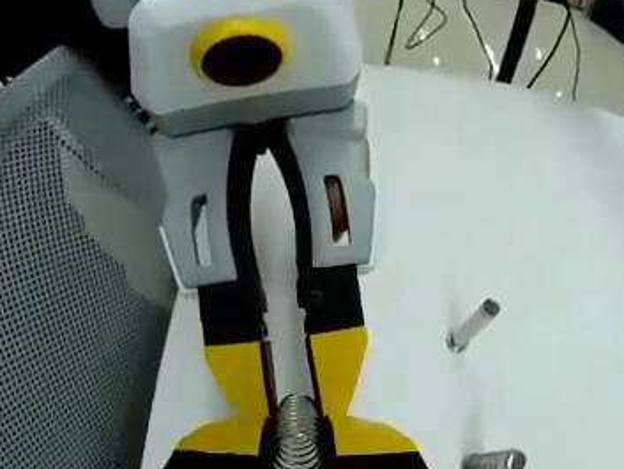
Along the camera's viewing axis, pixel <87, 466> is 17.6cm out.
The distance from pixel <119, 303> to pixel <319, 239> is 16.9cm.
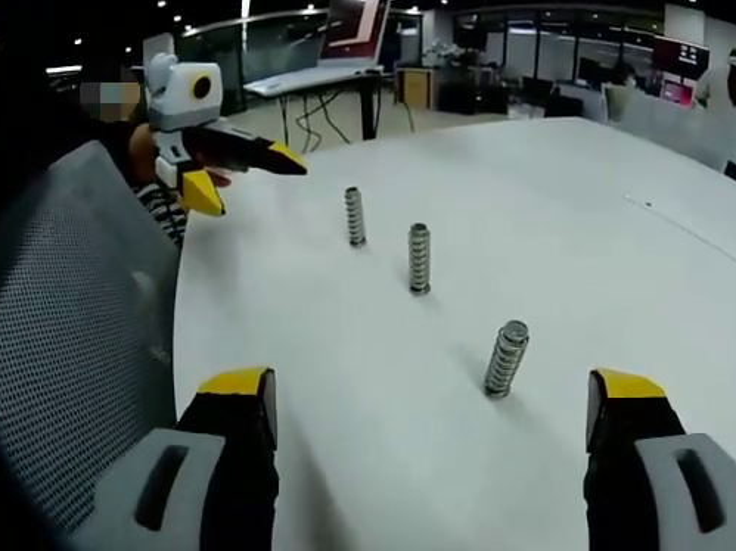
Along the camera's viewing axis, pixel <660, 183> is 37.8cm out.
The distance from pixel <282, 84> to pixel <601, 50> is 477.5cm.
